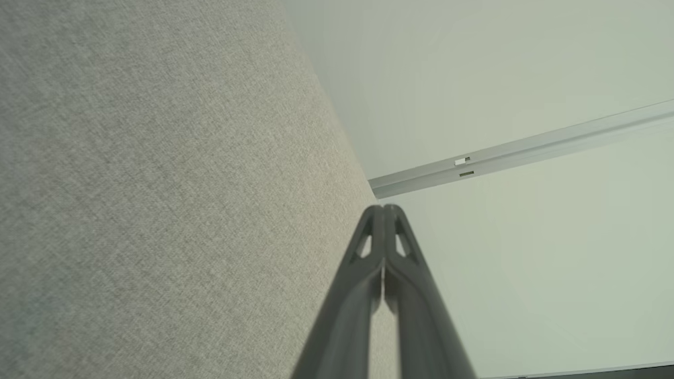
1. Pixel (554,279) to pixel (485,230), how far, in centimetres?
Between pixel (554,279) and pixel (485,230), the distance is 28.1 centimetres.
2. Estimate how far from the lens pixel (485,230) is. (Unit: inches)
Along the camera's viewing axis, pixel (485,230) is 33.4 inches out.
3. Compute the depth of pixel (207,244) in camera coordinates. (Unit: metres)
The camera is separated from pixel (207,244) by 0.193 metres.
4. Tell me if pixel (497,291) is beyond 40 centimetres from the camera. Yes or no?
yes
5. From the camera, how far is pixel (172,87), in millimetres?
The camera sees pixel (172,87) at a depth of 199 millimetres.
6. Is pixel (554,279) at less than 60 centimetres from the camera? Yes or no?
no
